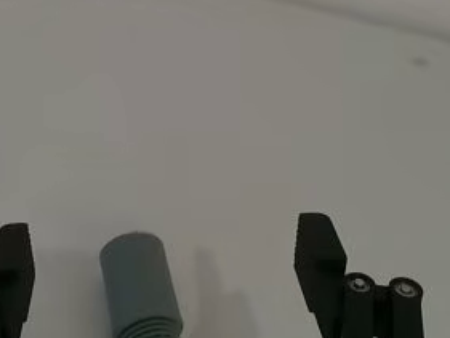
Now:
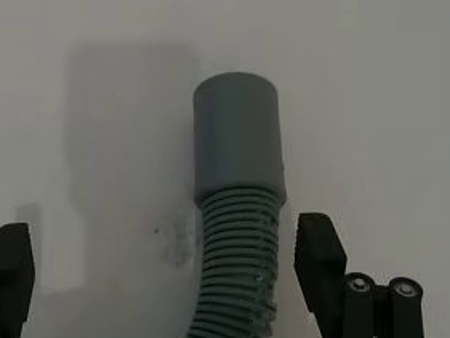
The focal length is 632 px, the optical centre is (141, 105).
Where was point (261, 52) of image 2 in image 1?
[147, 215]
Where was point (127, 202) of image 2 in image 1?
out of view
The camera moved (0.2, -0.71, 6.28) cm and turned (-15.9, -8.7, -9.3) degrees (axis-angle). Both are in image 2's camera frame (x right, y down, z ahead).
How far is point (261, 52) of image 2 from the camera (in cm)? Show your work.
In image 1: (147, 215)
Lens distortion: small
Corrected for the turn = (147, 215) rotated by (15.9, 8.7, 9.3) degrees = (240, 46)
Disparity in x = 240 - 261 = -21 px
Pixels from centre = 240 - 141 = 99 px
Depth = (focal length · move right - pixels from centre · move ahead) / disparity = (632 · 0.2 - 99 · 6.28) / (-21) = (126.4 - 621.72) / (-21) = -495.32 / (-21) = 23.6 cm
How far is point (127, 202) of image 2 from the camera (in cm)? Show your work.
In image 1: out of view, so can't triangulate
Depth ≈ 20.4 cm
